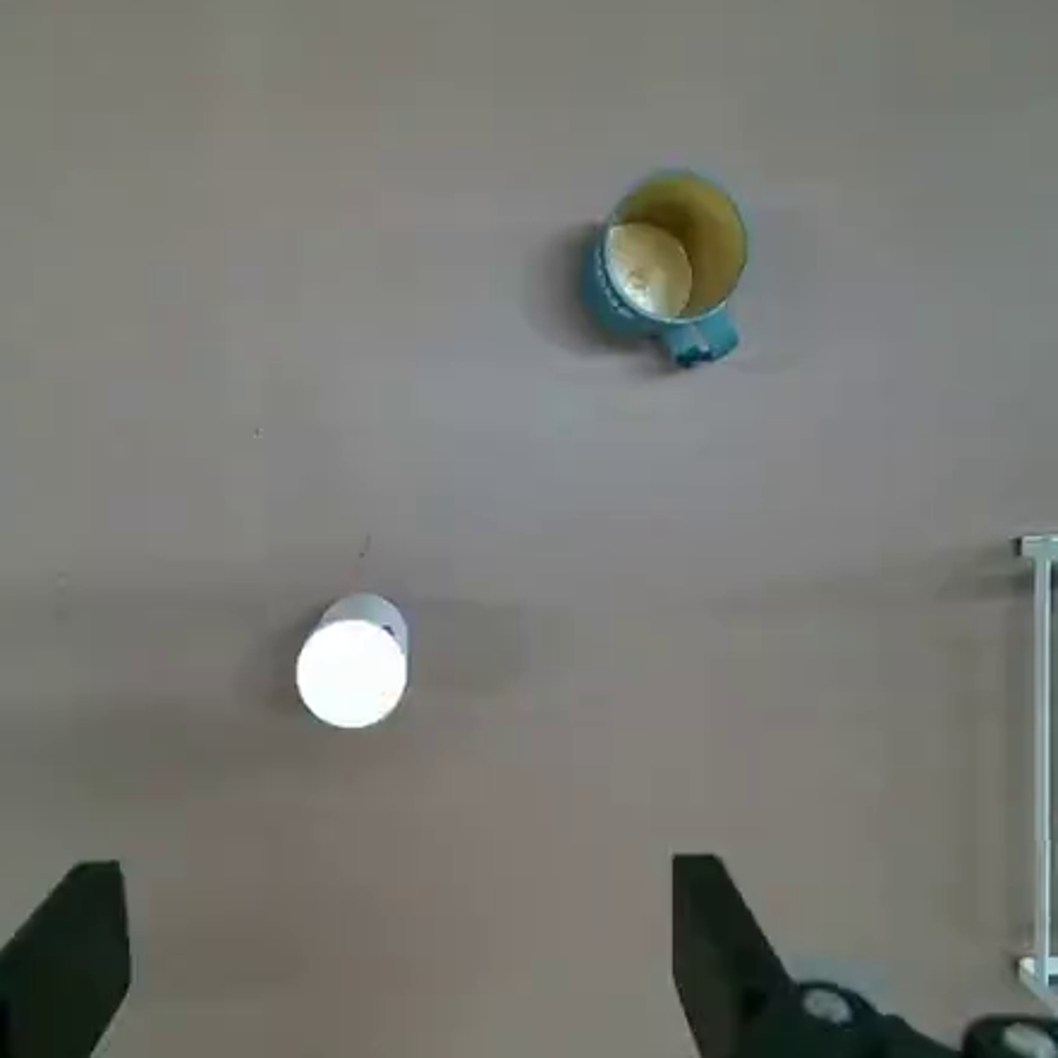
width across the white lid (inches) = 2.2
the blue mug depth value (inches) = 22.9
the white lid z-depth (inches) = 19.3
